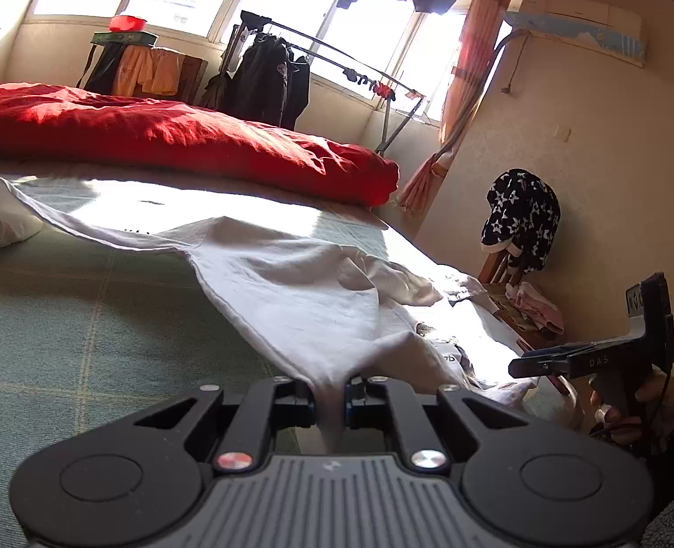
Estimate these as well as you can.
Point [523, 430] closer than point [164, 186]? Yes.
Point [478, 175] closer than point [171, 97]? No.
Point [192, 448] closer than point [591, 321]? Yes.
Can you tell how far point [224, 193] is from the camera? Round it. Looking through the camera, point [224, 193] is about 0.67 m away.
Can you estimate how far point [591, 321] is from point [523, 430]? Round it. The segment joining point [523, 430] and point [591, 321] has a length of 1.64 m.
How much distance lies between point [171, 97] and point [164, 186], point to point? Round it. A straight line from point [171, 97] to point [164, 186] would be 1.30 m long.
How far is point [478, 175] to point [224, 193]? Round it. The 3D distance between point [478, 175] and point [224, 193] comes to 1.64 m.
